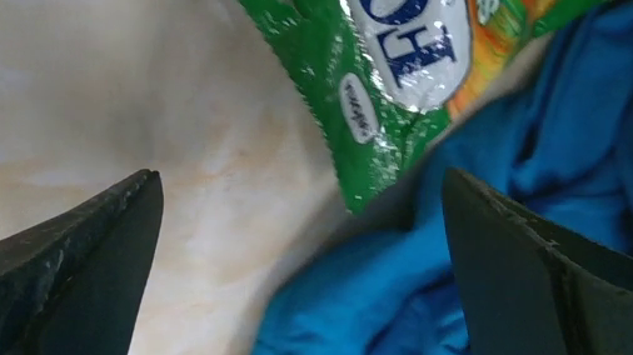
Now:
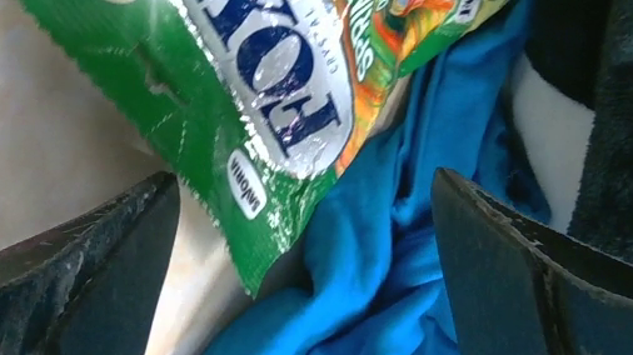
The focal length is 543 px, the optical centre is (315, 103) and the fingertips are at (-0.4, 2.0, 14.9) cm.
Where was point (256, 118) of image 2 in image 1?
[371, 43]
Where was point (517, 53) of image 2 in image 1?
out of view
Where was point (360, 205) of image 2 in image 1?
[477, 157]
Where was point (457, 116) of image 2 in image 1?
[595, 85]
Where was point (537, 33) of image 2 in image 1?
out of view
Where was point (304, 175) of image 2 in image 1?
[415, 109]
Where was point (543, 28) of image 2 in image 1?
out of view
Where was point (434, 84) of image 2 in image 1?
[574, 49]
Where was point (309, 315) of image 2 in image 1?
[401, 259]
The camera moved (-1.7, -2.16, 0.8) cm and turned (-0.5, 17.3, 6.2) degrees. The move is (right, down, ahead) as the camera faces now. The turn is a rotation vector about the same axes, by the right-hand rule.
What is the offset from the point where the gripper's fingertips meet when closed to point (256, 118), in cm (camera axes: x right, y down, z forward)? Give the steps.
In image 1: (371, 43)
Lens distortion: small
Corrected for the turn = (371, 43) rotated by (0.5, -17.3, -6.2) degrees = (198, 40)
Shift in y = 40 − 118 = -78 px
Pixels from centre = 40 − 103 = -63 px
Depth = (focal length × move down − pixels from centre × move ahead) / shift = (543 × (-2.16) − (-63) × 0.8) / (-78) = (-1172.88 − (-50.4)) / (-78) = -1122.48 / (-78) = 14.4 cm
Right of the camera = (x − centre x) × depth / focal length = (256 − 315) × 14.4 / 543 = -1.6 cm
Down from the camera = (y − centre y) × depth / focal length = (118 − 103) × 14.4 / 543 = 0.4 cm
From the fingertips = (right, down, depth) − fingertips = (-1.6, 0.4, 14.4) − (-0.4, 2.0, 14.9) = (-1.2, -1.6, -0.5) cm
Would the fingertips close on that exact spot? maybe
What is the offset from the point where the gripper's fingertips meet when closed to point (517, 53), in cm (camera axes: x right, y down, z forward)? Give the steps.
In image 1: out of view, so can't triangulate
Estimated depth ≈ 20.5 cm
Right of the camera = (x − centre x) × depth / focal length = (517 − 315) × 20.5 / 543 = 7.6 cm
Down from the camera = (y − centre y) × depth / focal length = (53 − 103) × 20.5 / 543 = -1.9 cm
From the fingertips = (right, down, depth) − fingertips = (7.6, -1.9, 20.5) − (-0.4, 2.0, 14.9) = (8.0, -3.9, 5.6) cm
Would the fingertips close on that exact spot? no
